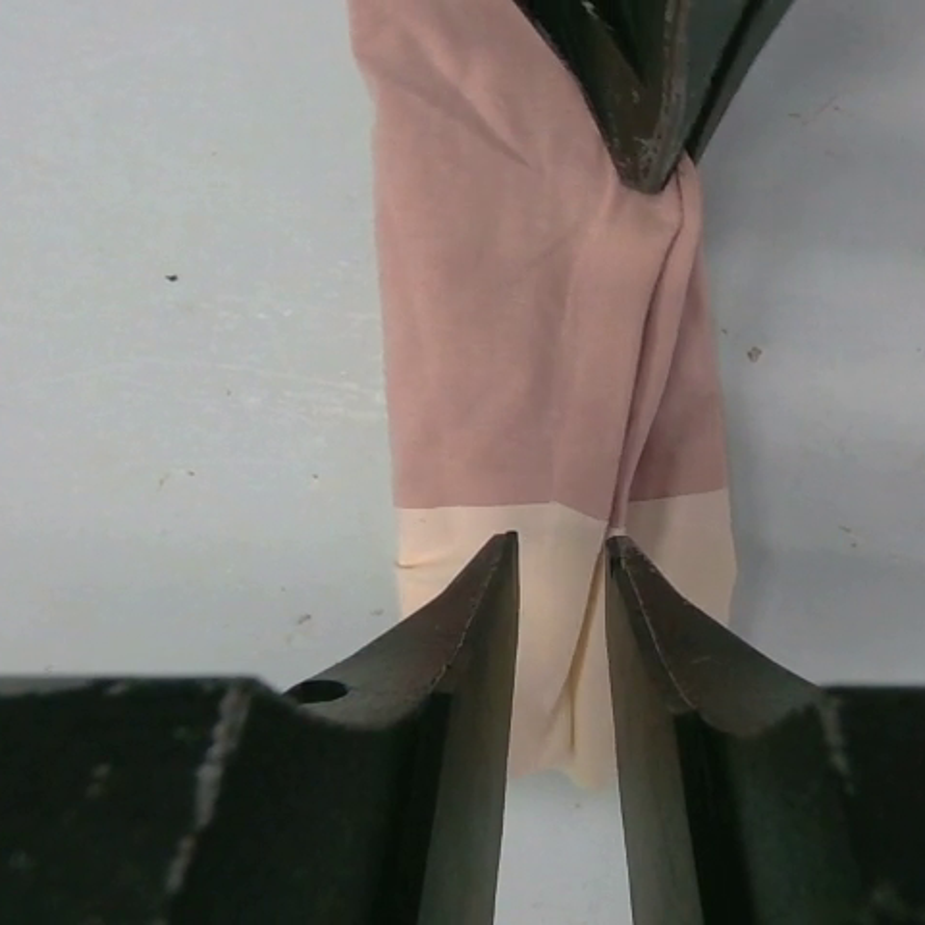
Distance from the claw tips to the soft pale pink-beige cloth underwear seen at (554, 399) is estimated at 5 centimetres.
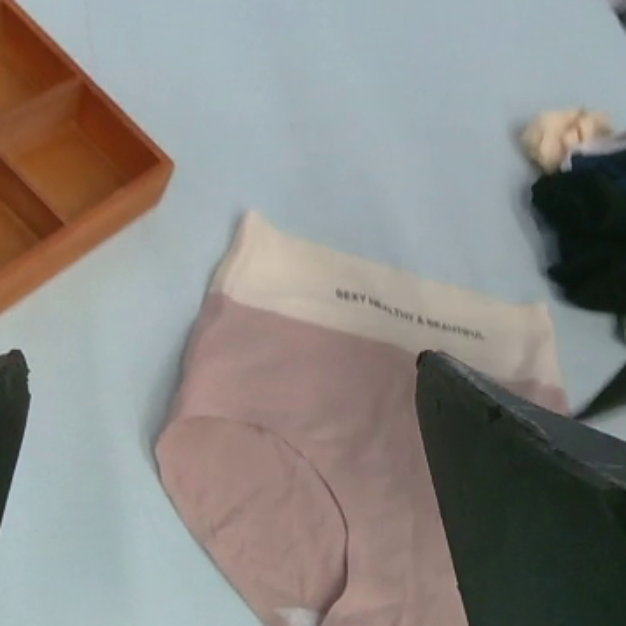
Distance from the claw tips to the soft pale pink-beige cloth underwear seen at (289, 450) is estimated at 31 centimetres.
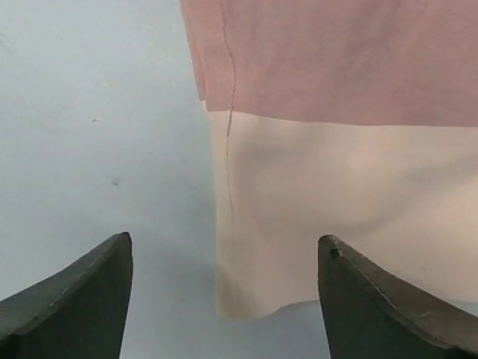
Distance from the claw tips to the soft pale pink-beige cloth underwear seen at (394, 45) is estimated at 10 centimetres.
